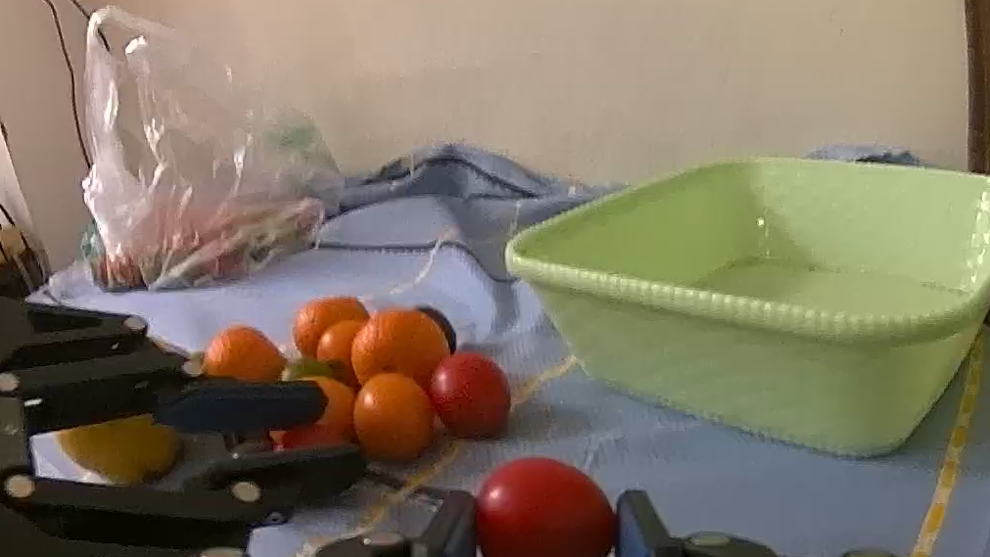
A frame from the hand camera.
The loose red tomato is approximately 0.03 metres in width.
In the depth comparison of the yellow fruit and the empty light green basin, the closer one is the empty light green basin.
Straight-line distance, the loose red tomato at (470, 395) to the yellow fruit at (120, 447): 0.15 metres.
